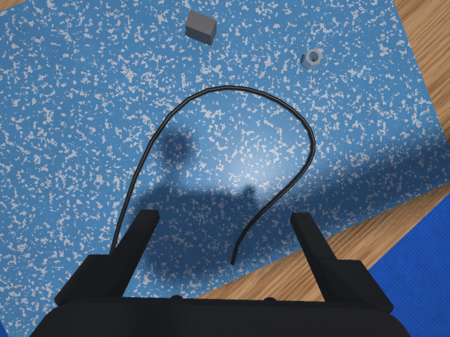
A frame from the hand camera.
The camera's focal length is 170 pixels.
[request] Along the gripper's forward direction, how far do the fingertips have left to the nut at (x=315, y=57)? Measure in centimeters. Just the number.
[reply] 16.7
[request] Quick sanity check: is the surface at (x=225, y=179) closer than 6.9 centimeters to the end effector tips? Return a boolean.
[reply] false
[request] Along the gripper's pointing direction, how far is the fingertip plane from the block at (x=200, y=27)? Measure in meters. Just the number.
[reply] 0.158
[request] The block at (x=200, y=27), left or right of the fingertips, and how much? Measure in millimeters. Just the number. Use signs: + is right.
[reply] -31
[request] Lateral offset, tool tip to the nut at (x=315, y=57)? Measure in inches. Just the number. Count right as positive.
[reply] 4.6
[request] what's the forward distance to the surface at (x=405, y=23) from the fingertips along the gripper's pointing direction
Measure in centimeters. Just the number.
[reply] 19.8
